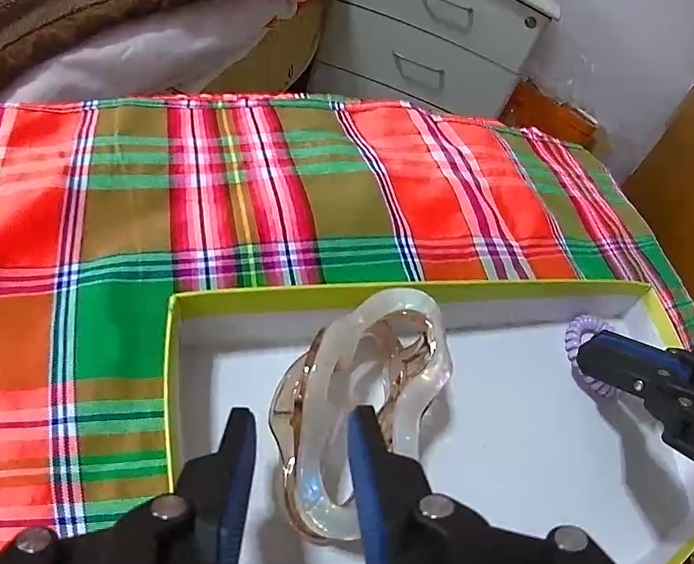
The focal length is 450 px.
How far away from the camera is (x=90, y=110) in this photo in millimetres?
220

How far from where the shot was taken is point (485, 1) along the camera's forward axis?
67.1 centimetres

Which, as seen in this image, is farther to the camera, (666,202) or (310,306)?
(666,202)

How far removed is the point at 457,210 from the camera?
0.255 metres

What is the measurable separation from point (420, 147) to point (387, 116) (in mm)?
34

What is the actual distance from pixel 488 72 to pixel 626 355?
0.744 metres

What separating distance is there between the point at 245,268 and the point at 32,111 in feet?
0.546

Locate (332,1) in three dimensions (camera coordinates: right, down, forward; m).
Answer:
(-0.014, -0.528, 0.730)

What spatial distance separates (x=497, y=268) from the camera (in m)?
0.245

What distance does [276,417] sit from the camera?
0.457ft

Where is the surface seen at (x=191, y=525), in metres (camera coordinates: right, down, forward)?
(-0.028, 0.045, 0.072)

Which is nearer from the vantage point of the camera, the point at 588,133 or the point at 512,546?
the point at 512,546

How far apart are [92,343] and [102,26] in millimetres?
335

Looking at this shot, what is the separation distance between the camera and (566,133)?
41.00 inches

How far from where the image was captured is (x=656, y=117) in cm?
110.0

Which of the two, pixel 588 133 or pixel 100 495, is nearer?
pixel 100 495

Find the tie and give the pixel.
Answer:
[574,333]

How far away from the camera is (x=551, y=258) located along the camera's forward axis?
0.273 m
